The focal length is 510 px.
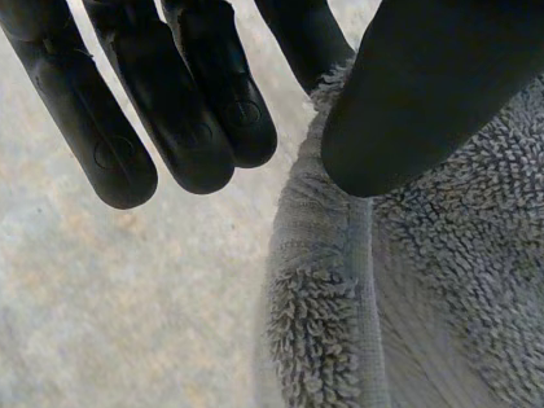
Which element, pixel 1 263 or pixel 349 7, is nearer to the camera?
pixel 1 263

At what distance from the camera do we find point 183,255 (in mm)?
698

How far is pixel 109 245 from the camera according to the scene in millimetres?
678

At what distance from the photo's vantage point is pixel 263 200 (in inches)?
28.67

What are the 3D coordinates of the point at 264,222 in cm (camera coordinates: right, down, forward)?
(-1.1, 2.6, 72.8)

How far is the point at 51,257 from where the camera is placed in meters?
0.661

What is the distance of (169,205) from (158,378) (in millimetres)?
235

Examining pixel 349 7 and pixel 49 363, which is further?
pixel 349 7

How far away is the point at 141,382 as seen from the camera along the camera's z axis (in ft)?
2.227

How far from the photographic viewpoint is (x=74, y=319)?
26.15 inches

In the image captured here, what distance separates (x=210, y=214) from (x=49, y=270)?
8.80 inches

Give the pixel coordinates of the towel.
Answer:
(492, 310)

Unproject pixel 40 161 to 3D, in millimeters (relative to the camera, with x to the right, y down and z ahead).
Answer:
(-306, -56, 663)

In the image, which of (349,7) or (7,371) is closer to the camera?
(7,371)

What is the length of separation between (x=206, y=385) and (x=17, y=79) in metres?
0.483

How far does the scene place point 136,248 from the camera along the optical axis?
2.248ft

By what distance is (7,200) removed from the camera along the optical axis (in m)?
0.652

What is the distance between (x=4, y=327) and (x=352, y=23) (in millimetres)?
649
